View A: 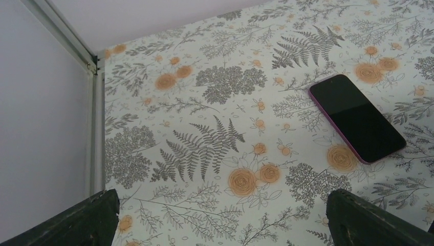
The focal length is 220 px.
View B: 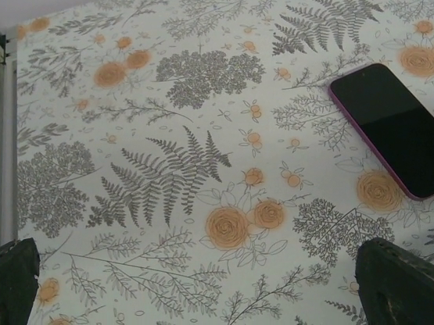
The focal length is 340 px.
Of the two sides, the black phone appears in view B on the right.
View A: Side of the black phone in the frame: right.
